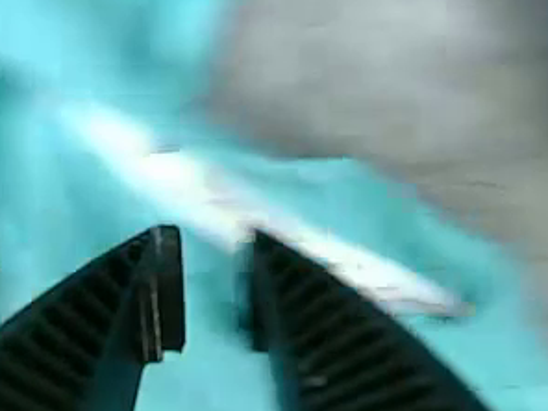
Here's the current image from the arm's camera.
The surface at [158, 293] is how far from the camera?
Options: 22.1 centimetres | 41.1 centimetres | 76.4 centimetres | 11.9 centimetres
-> 11.9 centimetres
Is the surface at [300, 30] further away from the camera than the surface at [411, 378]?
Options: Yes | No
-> Yes
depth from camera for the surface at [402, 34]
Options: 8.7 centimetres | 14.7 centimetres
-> 14.7 centimetres
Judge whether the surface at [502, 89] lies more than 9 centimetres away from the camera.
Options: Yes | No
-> Yes
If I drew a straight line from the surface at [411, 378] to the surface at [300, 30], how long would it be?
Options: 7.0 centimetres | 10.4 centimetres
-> 7.0 centimetres
